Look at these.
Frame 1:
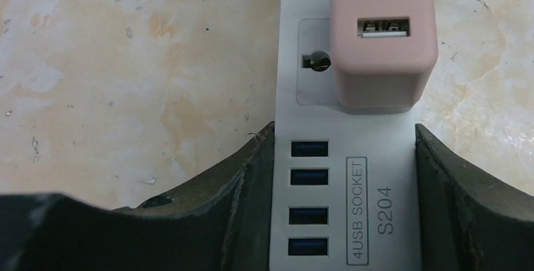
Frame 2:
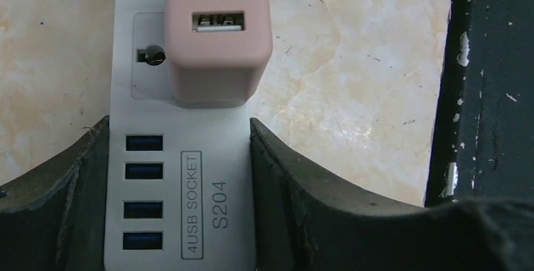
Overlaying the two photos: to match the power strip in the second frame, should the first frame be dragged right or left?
left

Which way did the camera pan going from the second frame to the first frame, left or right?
left

